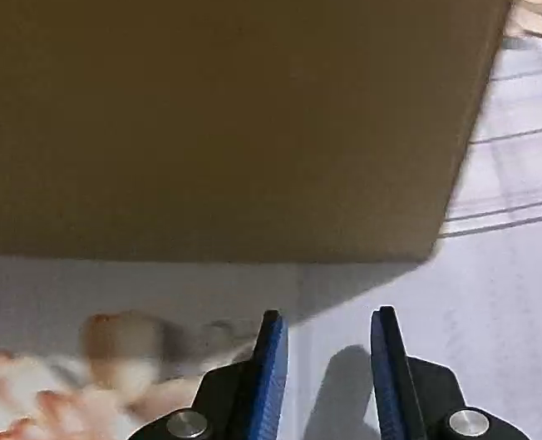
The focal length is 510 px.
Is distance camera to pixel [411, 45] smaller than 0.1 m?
Yes
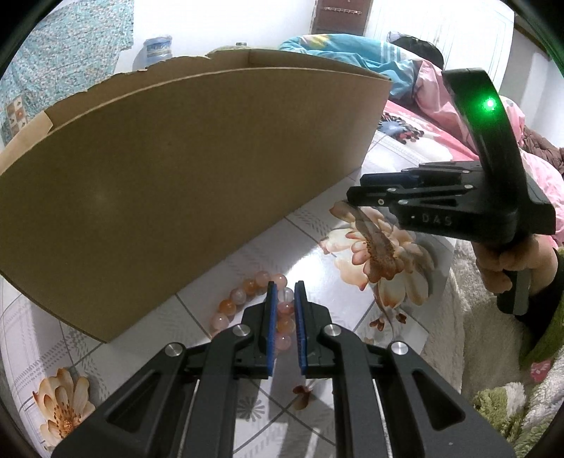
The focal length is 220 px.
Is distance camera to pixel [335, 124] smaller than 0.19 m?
Yes
